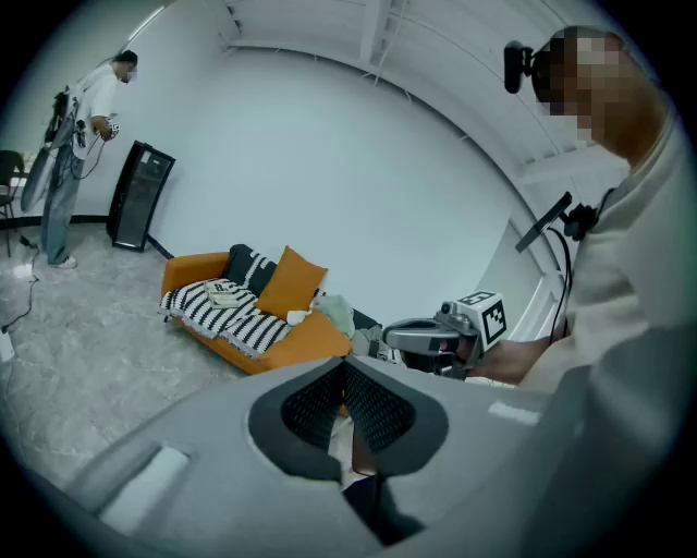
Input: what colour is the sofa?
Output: orange
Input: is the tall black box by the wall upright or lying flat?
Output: upright
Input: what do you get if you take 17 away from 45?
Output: 45 minus 17 is 28.
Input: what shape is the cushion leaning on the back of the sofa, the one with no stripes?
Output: it's roughly square.
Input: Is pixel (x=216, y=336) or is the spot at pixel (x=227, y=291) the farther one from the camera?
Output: The spot at pixel (x=227, y=291).
